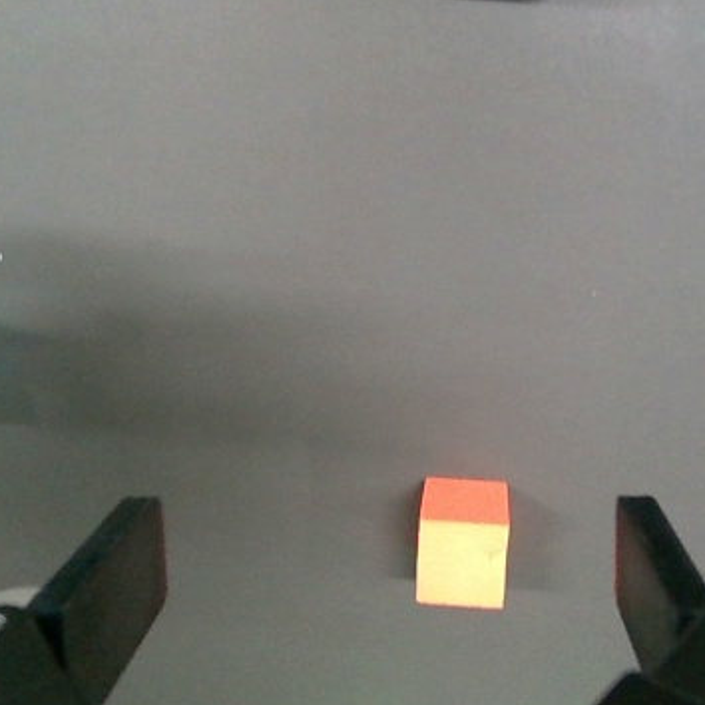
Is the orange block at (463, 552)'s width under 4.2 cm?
No.
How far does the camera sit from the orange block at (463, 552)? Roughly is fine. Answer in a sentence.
Measured from the camera, the orange block at (463, 552) is 51 cm away.
